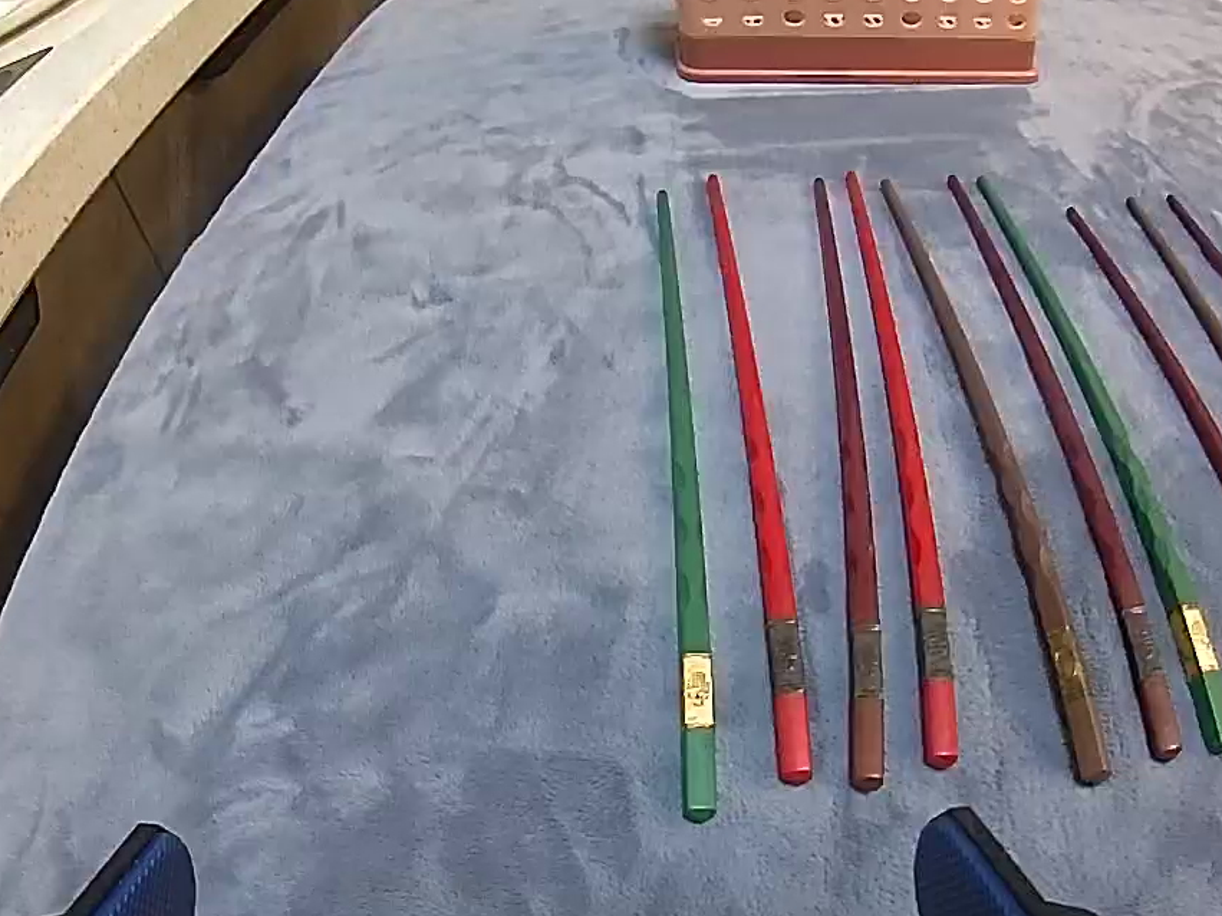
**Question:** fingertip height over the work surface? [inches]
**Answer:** About 2.5 in.

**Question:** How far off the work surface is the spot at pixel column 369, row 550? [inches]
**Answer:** About 0.0 in.

